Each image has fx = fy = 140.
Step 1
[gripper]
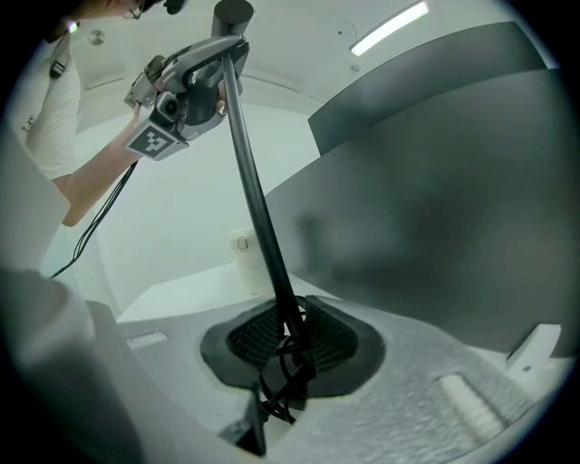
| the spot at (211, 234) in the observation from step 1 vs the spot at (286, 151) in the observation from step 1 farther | the spot at (286, 151) in the observation from step 1 |
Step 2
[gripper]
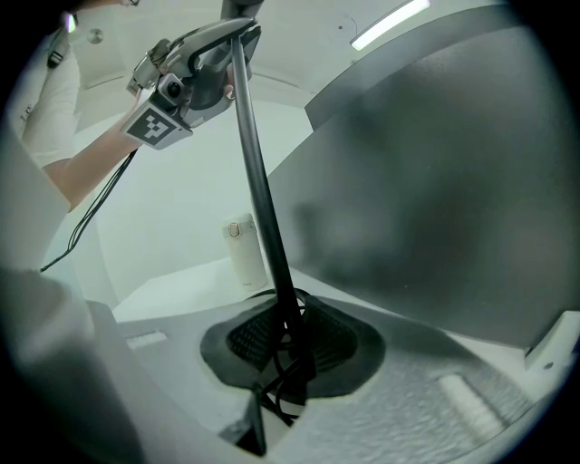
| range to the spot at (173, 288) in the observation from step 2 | 0.37 meters |
